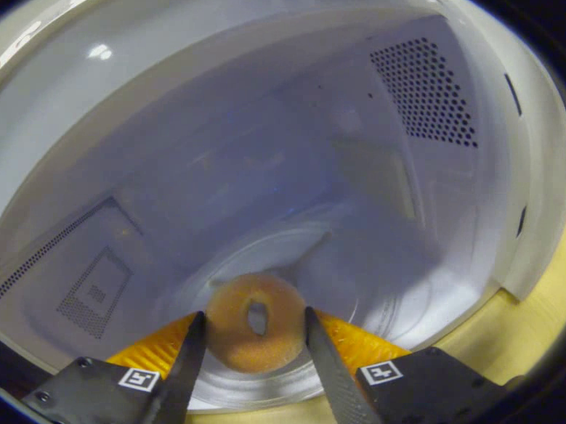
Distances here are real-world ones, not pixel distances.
Question: Find the distance between the spot at pixel (398, 296) and the spot at pixel (383, 297).
Answer: 0.012 metres

Question: Distance of the spot at pixel (447, 278) from the lens?
A) 0.416 metres B) 0.132 metres C) 0.284 metres D) 0.194 metres
Answer: B) 0.132 metres

Question: In this picture, how far from the camera is the spot at pixel (275, 184)?
A) 0.033 metres B) 0.141 metres C) 0.289 metres D) 0.069 metres
Answer: C) 0.289 metres

Question: the spot at pixel (398, 296) vs the spot at pixel (419, 140), which is further away
A) the spot at pixel (419, 140) B) the spot at pixel (398, 296)
Answer: B) the spot at pixel (398, 296)

Question: Compute the depth of the spot at pixel (383, 297) in camera coordinates.
A) 0.091 metres B) 0.054 metres C) 0.151 metres D) 0.032 metres
Answer: C) 0.151 metres

Question: How do the spot at pixel (400, 151) and the spot at pixel (329, 343) compare, which is closer to the camera?
A) the spot at pixel (329, 343) B) the spot at pixel (400, 151)
Answer: A) the spot at pixel (329, 343)

